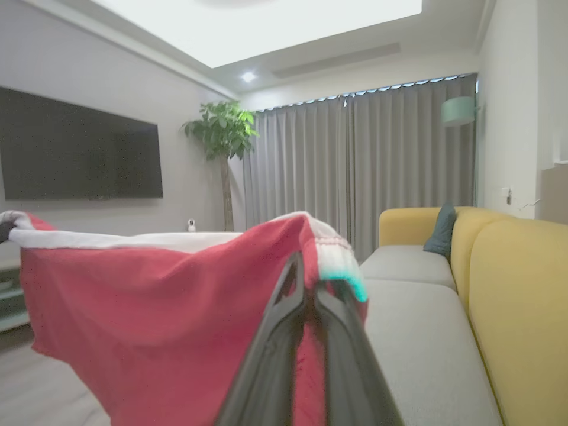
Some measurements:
Operator: From this vantage point, how far off is the point at (136, 167)? Give it in centimeters. Digits only.
Robot: 281
Operator: For this image, determine the depth of the point at (526, 316). Give it in centimeters. Digits only.
Robot: 51
Operator: Please report the distance between the lens and the point at (559, 87). Give it in centimeters. Digits only.
Robot: 128
Operator: depth from camera for the point at (233, 53)
Give it in centimeters. Digits only.
Robot: 321
Operator: Is the point at (180, 107) more distant from the camera than 800 cm? Yes or no?
Robot: No.
Operator: I wonder if the point at (21, 325) is further away from the camera than the point at (225, 127). Yes or no?
Robot: No.
Operator: For the log: distance between the point at (180, 107) and the point at (136, 167)? Give it in centimeters. Digits only.
Robot: 97
